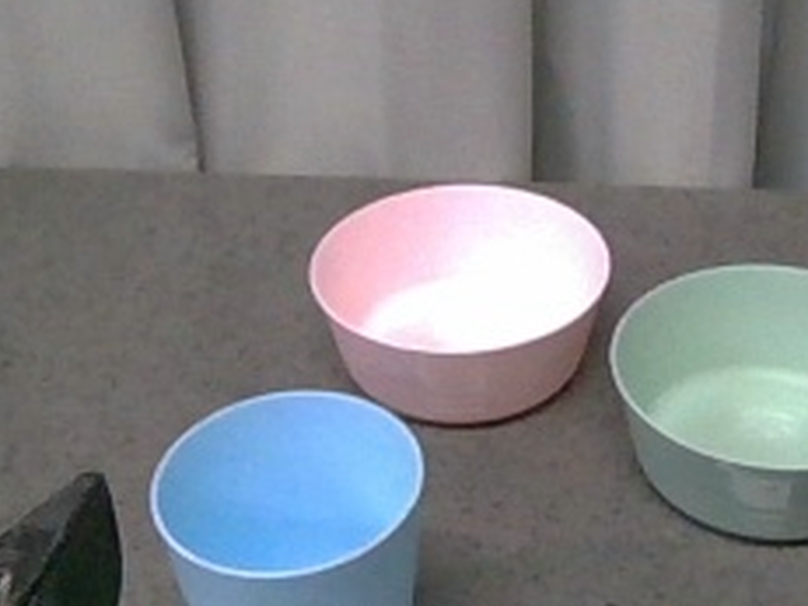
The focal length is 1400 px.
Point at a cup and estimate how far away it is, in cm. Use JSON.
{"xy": [285, 499], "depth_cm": 44.4}
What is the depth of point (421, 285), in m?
0.612
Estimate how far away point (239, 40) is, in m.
0.698
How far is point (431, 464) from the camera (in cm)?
52.6
